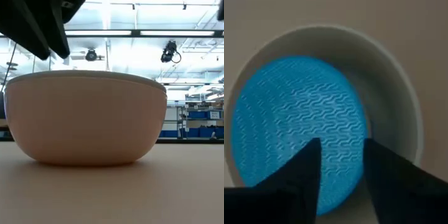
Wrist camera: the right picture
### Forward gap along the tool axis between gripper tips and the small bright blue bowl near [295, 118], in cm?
3.4 centimeters more.

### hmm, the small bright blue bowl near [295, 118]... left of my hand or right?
That's left.

